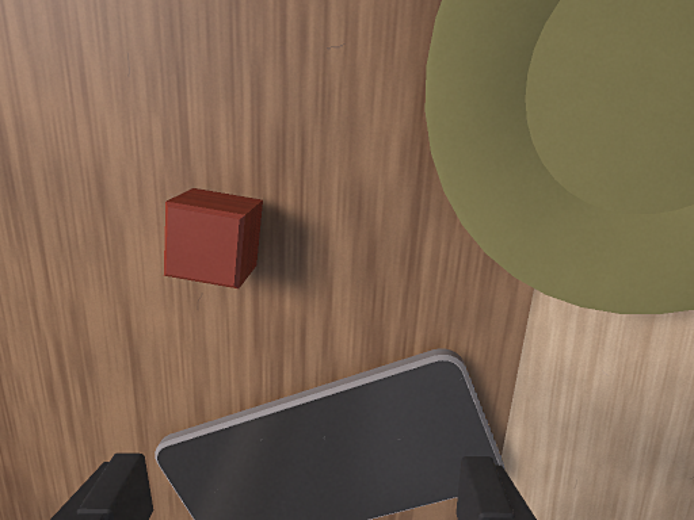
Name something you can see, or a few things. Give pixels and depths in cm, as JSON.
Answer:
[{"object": "plate", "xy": [571, 144], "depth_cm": 17.2}, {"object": "block", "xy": [212, 237], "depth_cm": 16.9}, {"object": "phone", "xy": [336, 447], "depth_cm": 21.9}]

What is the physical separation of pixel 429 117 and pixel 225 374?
0.143 m

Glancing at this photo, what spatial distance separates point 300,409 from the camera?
21.4 cm

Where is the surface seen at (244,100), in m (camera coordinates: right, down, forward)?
(-0.038, -0.060, 0.180)

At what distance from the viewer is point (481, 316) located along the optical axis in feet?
0.659

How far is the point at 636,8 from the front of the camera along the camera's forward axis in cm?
15.7

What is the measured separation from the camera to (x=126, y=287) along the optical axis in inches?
8.27

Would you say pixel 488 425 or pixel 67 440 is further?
pixel 67 440

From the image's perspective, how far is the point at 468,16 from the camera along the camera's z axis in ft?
0.502

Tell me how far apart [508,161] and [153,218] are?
141 millimetres

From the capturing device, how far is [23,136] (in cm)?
19.2

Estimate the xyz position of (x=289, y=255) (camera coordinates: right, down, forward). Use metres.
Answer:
(-0.024, -0.002, 0.199)

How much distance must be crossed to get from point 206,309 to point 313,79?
0.349 feet

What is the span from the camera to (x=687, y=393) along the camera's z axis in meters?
0.206

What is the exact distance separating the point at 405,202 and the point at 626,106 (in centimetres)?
8.3

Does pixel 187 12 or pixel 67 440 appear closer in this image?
pixel 187 12

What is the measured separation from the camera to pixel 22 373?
9.04 inches

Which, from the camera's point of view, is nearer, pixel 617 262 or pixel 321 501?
pixel 617 262
